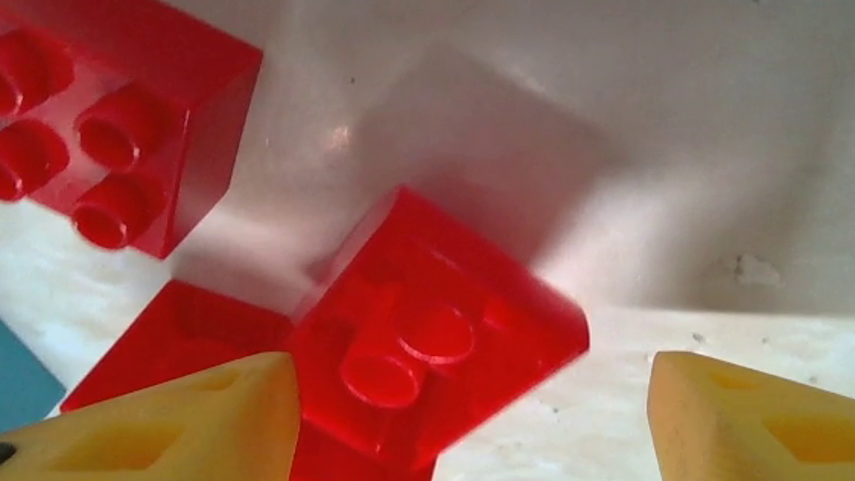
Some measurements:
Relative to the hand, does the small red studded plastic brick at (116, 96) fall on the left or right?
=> left
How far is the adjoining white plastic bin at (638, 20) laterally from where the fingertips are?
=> right 2.1 cm
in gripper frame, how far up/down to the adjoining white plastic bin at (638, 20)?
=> up 5.4 cm
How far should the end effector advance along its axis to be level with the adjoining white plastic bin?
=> ~0.9 cm
